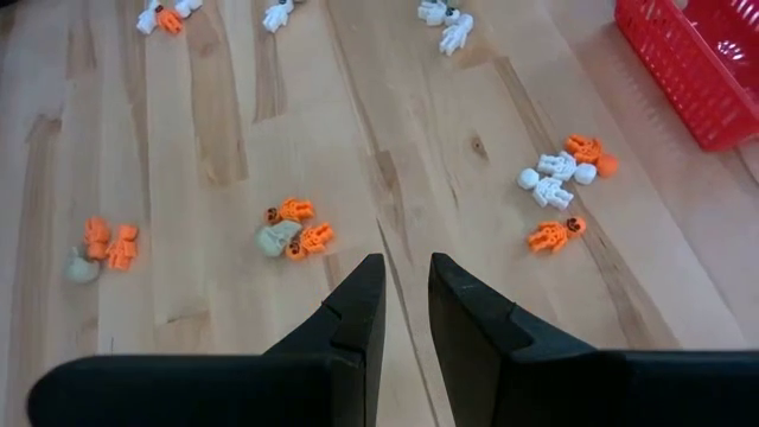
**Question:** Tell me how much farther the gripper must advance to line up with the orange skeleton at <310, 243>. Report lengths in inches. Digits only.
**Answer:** 5.6

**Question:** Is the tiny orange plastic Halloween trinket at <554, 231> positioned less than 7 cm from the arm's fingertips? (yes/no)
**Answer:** no

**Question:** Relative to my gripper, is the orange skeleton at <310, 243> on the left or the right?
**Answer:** left

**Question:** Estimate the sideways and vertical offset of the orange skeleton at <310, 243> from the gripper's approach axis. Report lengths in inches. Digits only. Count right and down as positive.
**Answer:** -2.2, 2.2

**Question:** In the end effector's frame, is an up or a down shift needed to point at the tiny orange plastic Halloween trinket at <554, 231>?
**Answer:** down

